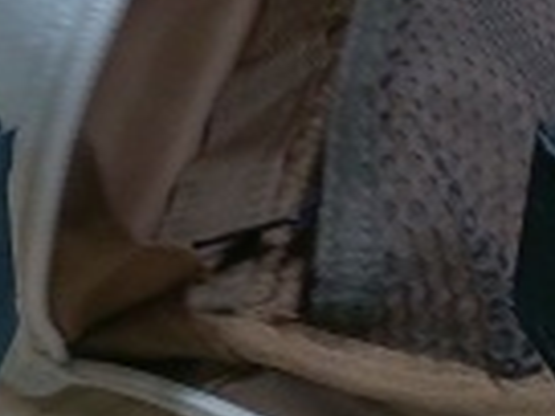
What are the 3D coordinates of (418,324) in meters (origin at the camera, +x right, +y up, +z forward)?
(0.020, -0.017, 0.133)

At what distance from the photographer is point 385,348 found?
0.13 m

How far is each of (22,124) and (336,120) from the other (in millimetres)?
62

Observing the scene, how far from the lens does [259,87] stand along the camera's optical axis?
0.627 feet

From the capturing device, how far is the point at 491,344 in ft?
0.44

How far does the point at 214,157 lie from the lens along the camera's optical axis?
0.18 meters

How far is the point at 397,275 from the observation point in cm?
13.4

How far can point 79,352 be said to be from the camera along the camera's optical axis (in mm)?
141

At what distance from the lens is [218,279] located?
0.14 m

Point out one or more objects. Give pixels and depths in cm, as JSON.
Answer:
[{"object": "open brown pouch", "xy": [328, 116], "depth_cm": 15.0}]

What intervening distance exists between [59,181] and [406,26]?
3.17 inches

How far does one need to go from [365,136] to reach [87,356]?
57mm

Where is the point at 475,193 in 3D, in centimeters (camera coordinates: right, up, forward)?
(3.1, 0.2, 14.3)

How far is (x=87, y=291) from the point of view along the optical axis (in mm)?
132
